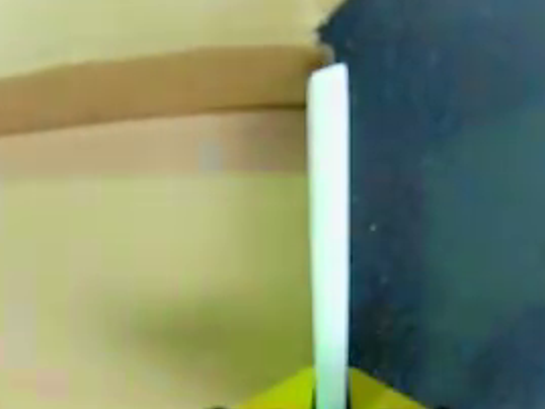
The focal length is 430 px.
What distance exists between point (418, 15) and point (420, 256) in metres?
0.063

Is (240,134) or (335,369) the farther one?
(240,134)

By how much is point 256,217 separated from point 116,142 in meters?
0.043

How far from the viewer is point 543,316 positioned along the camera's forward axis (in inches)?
3.97

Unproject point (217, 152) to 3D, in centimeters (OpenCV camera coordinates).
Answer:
(-1.4, -1.3, 10.5)

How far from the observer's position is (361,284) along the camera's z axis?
0.346 feet

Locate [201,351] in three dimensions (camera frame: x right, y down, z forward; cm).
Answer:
(-2.0, 4.0, 11.0)

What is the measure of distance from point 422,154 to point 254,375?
2.90 inches

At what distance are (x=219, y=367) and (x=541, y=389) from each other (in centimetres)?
9.8

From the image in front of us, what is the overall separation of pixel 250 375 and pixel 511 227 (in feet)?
0.268

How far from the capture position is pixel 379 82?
0.329ft

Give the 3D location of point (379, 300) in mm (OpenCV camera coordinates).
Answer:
(27, 25, 105)

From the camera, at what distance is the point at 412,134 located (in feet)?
0.330

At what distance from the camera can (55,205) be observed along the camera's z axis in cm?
11.1

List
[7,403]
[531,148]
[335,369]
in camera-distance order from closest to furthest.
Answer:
[335,369] < [531,148] < [7,403]

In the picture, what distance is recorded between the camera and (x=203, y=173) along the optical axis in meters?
0.105

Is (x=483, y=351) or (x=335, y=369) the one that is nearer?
(x=335, y=369)

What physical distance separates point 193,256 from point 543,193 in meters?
0.095

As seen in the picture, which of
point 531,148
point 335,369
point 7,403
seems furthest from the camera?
point 7,403

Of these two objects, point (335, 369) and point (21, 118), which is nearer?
point (335, 369)

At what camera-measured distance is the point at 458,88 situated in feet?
0.322

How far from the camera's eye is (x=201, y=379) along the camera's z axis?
0.111m

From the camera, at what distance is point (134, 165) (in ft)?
0.351
